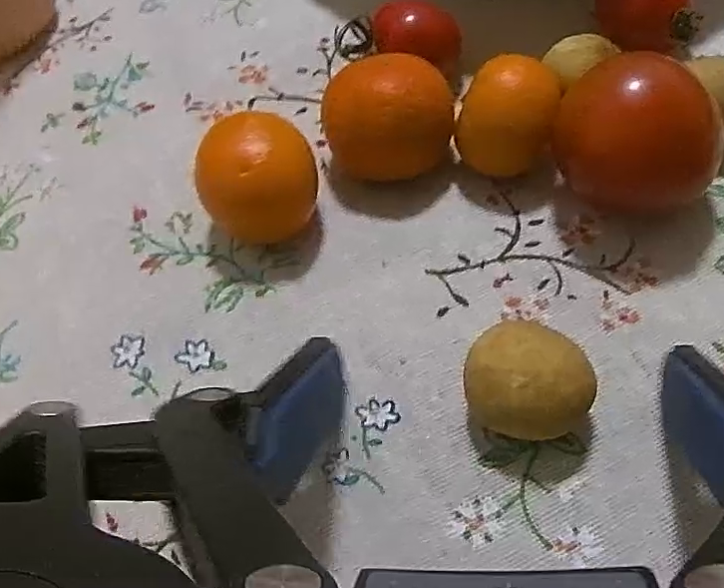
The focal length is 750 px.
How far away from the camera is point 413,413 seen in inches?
6.50

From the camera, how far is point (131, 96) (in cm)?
24.2

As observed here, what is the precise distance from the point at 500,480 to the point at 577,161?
0.077 m

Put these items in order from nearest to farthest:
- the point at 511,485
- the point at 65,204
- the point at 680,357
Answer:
the point at 680,357, the point at 511,485, the point at 65,204

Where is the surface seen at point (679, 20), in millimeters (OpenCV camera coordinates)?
(96, -83, 202)

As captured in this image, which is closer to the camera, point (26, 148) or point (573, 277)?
point (573, 277)

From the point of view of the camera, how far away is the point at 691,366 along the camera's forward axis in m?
0.122

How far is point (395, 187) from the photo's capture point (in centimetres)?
20.3

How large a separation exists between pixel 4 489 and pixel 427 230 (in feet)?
0.431

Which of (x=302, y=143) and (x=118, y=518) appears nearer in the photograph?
(x=118, y=518)

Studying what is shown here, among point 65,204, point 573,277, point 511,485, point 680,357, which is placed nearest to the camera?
point 680,357

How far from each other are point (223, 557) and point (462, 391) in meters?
0.102

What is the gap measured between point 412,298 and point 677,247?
0.070 m

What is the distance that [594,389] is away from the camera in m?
0.146

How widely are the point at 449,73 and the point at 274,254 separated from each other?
0.079 metres

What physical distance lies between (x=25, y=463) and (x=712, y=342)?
0.147 m

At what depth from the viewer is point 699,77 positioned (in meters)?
0.181

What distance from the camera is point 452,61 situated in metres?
0.216

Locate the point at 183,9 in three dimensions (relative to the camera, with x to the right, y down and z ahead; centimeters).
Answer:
(-7.3, -10.7, 26.9)

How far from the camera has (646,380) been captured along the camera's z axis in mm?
161

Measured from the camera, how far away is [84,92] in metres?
0.246

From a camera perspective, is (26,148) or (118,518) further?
(26,148)

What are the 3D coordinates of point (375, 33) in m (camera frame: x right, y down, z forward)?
(0.003, -0.077, 0.212)
